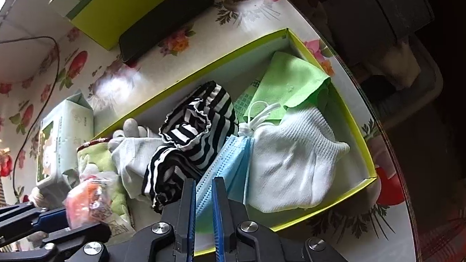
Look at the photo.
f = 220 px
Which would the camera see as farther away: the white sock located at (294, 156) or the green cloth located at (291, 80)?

green cloth

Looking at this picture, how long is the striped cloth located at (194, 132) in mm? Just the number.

109

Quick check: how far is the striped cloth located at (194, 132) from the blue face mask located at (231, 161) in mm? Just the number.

41

